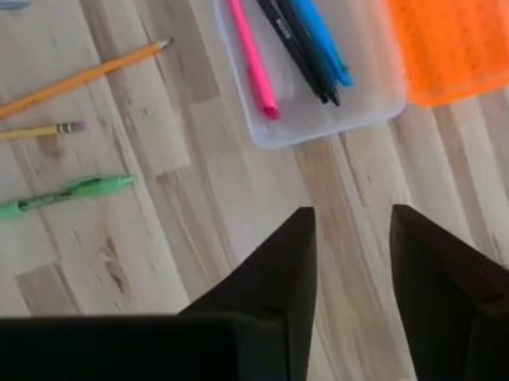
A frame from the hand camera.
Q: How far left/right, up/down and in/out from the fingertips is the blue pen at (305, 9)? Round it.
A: Go 1 inch left, 2 inches up and 11 inches forward.
